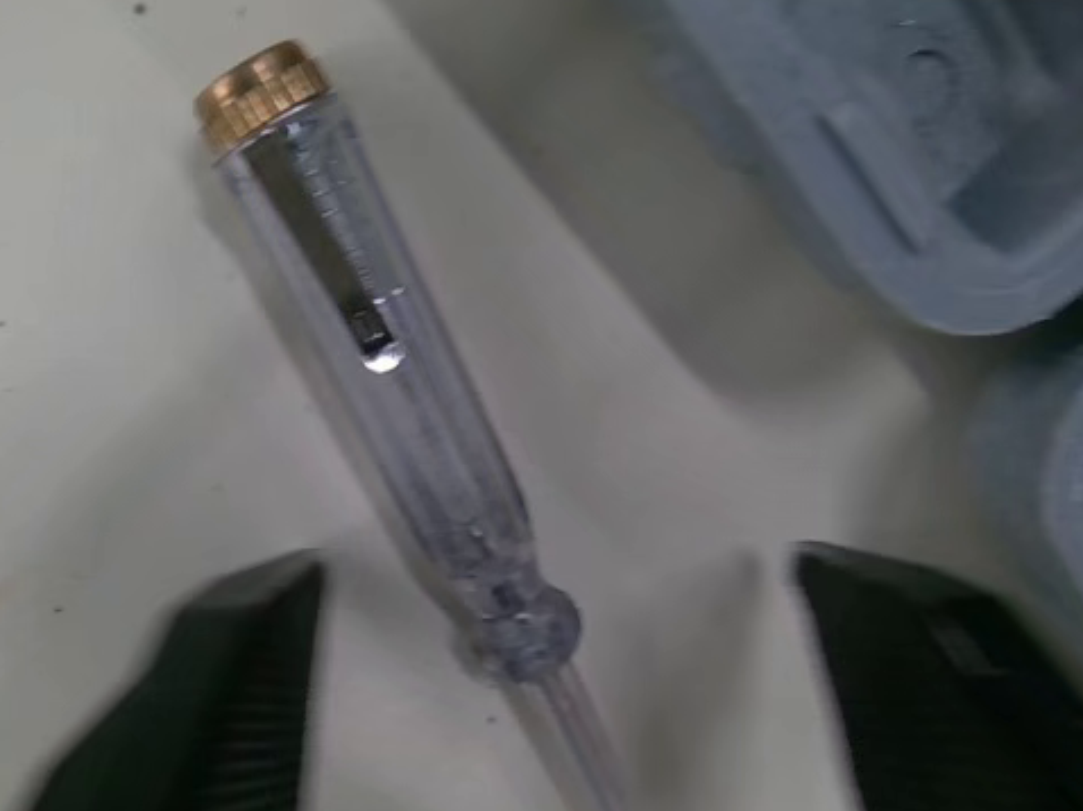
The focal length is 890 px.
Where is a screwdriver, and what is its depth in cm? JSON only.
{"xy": [418, 411], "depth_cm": 9.3}
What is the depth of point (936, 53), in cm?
8.2
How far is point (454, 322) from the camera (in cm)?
9.4
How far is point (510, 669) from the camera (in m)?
0.105
